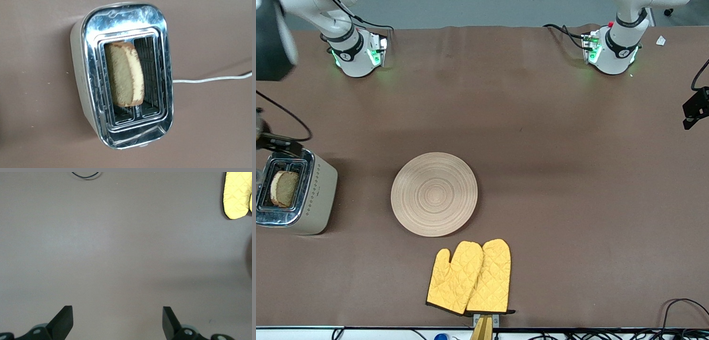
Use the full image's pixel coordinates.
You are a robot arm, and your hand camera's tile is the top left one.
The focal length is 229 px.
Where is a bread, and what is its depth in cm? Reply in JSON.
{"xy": [124, 74], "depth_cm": 35.6}
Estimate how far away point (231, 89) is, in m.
0.684
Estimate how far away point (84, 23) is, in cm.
35.1
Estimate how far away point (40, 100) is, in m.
0.531
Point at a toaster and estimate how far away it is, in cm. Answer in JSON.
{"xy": [123, 18], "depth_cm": 36.1}
